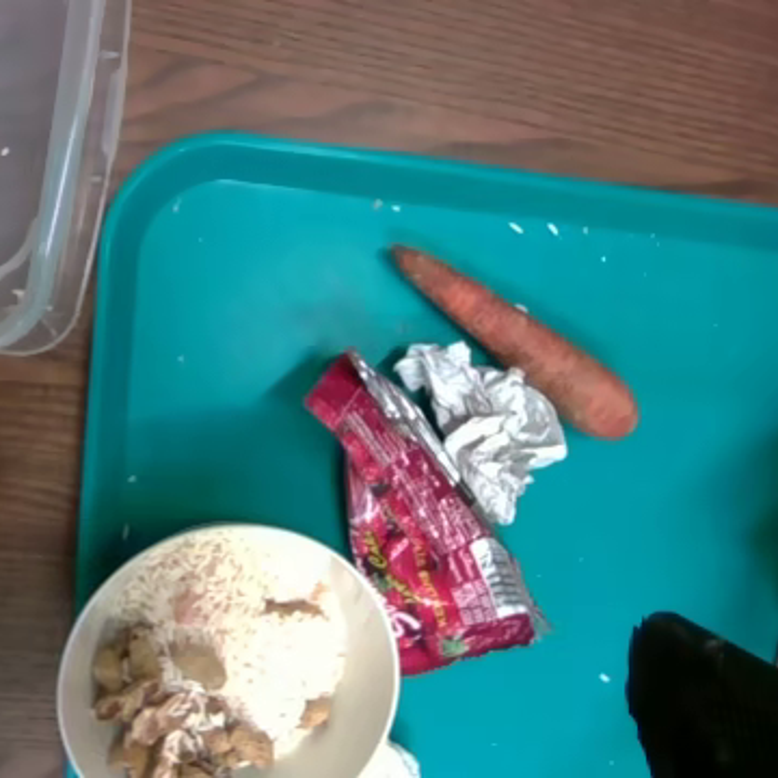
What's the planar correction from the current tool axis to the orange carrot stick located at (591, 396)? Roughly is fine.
In the gripper's frame, pointing the fingers straight at the orange carrot stick located at (591, 396) calls for a shift of 0.12 meters right and 0.05 meters down.
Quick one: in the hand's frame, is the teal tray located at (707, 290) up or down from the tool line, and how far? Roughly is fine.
The gripper's vertical error to the teal tray located at (707, 290), expressed in its own frame, is 0.03 meters down.
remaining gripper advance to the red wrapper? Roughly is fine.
That'd be 0.14 meters.
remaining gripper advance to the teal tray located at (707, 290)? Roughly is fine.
That'd be 0.24 meters.
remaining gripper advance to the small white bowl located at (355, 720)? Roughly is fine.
That'd be 0.11 meters.
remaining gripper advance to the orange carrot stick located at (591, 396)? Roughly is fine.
That'd be 0.18 meters.
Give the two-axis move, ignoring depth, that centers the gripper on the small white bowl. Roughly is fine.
The move is 0.02 meters right and 0.16 meters down.
